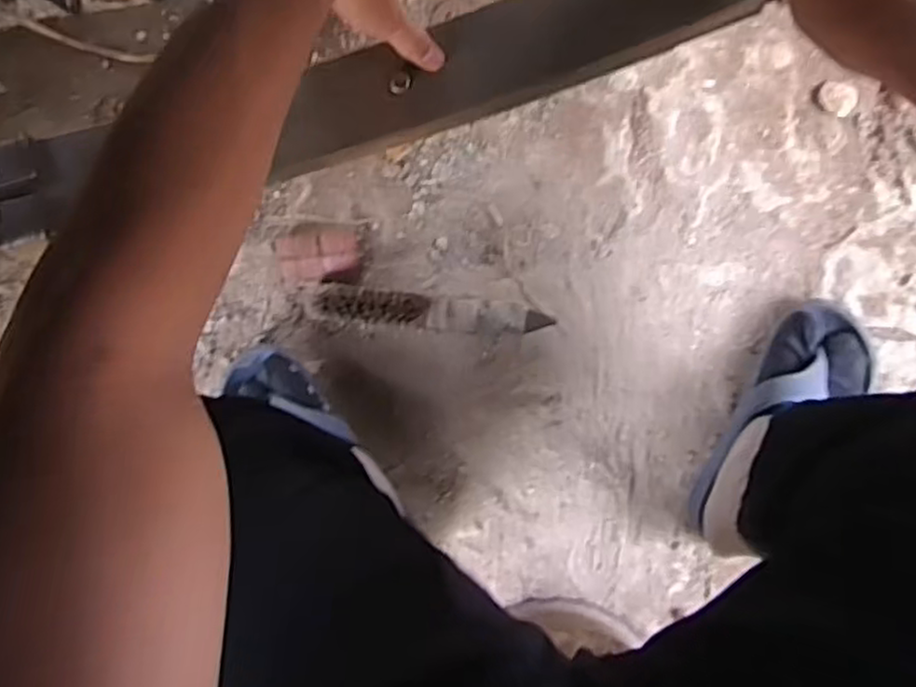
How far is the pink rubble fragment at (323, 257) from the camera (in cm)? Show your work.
Edge pixels: (275, 255), (362, 255)
Real span across the view ≈ 8.5 cm
Span in the image = 362 − 275 = 87 px
Focal length ≈ 710 px
Distance = focal length × real span ÷ span in the image = 710 × 8.5 ÷ 87 = 69.4 cm
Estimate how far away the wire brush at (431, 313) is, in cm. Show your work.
Edge pixels: (306, 302), (556, 325)
Real span across the view ≈ 24.1 cm
Span in the image = √((556 − 306)² + (325 − 302)²) = 251 px
Distance = focal length × real span ÷ span in the image = 710 × 24.1 ÷ 251 = 68.2 cm
